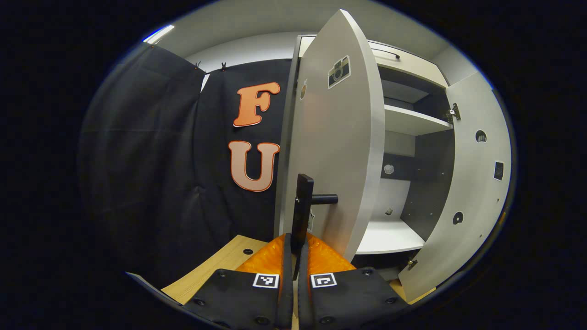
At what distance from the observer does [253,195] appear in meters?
0.689

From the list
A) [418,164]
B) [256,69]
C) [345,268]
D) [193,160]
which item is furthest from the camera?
[193,160]

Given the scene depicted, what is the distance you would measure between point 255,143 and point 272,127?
118 mm

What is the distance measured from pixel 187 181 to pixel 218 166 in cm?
25.6

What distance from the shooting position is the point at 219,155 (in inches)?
27.99

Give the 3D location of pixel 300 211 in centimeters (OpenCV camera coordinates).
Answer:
(0.5, 3.8, 10.6)

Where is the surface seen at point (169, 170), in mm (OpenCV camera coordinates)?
(-708, 25, 621)

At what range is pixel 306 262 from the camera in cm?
7.3

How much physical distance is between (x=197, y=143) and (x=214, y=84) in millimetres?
414

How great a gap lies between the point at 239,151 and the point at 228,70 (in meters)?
0.548

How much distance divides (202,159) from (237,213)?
1.335 ft

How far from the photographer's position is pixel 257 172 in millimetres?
669

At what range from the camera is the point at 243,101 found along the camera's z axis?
623 millimetres

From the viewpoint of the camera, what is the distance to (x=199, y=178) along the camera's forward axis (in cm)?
75.9

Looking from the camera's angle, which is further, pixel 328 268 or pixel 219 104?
pixel 219 104

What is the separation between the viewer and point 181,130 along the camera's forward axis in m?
0.662

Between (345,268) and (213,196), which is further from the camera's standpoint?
(213,196)

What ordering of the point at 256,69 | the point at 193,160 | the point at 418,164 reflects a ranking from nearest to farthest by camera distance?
the point at 418,164 < the point at 256,69 < the point at 193,160

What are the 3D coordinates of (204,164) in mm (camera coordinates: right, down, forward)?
(-512, -17, 738)

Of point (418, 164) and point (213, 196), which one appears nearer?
point (418, 164)

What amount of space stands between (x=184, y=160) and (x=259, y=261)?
891 millimetres

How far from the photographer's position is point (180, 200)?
2.174 ft

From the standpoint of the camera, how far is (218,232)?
2.615 feet
